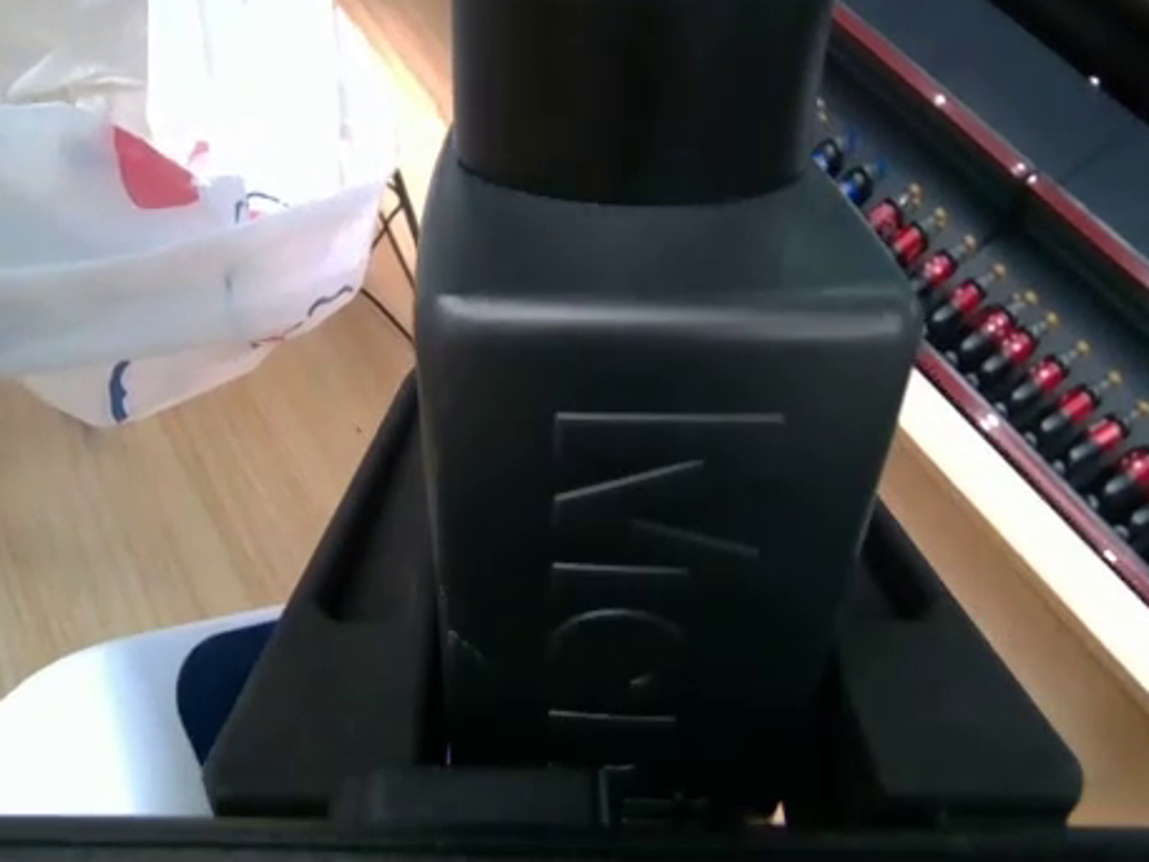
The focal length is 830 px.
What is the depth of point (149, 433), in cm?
23.7
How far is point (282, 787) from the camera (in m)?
0.065
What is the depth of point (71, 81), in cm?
30.7
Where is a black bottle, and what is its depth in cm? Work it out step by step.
Location: (665, 285)
Edge pixels: (421, 375), (906, 375)
Apparent size = 906 - 421 = 485 px
True size: about 3.4 cm
Depth = focal length * true size / apparent size = 830 * 3.4 / 485 = 5.8 cm
